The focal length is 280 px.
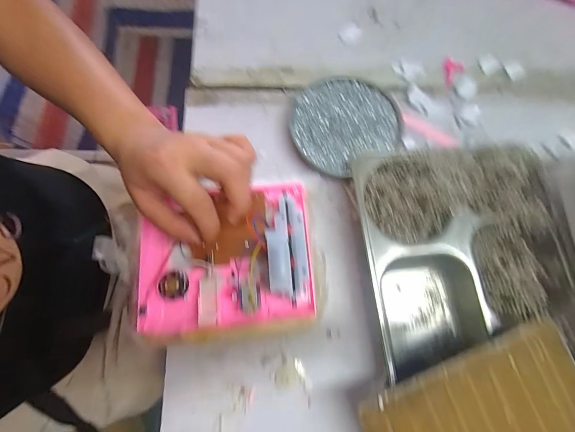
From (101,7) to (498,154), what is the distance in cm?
142.0

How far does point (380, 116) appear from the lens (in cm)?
34.4

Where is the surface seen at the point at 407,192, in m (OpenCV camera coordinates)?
(0.125, -0.024, 0.292)

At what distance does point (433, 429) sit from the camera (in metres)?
0.23

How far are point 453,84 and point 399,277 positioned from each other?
280 mm

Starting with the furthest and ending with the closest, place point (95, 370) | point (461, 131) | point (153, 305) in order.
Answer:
point (461, 131), point (95, 370), point (153, 305)

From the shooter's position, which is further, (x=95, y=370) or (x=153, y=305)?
(x=95, y=370)

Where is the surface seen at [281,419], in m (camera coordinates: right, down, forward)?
(-0.006, 0.198, 0.272)

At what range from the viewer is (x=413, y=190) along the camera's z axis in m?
0.29

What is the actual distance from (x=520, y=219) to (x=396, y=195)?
13.3 cm

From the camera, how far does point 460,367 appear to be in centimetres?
24.0

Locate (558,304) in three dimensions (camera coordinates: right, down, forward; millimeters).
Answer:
(262, 86, 270)

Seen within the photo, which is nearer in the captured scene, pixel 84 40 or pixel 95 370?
pixel 84 40

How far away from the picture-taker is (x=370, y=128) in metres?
0.34

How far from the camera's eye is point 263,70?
1.217ft

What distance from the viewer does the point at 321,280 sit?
0.29m

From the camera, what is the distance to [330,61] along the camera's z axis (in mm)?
390

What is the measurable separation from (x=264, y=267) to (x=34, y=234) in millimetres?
248

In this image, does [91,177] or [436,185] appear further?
[91,177]

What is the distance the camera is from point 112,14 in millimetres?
1102

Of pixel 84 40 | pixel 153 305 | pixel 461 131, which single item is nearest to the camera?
pixel 153 305

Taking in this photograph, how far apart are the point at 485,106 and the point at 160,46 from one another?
1313 mm

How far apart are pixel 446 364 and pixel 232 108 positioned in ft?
1.20
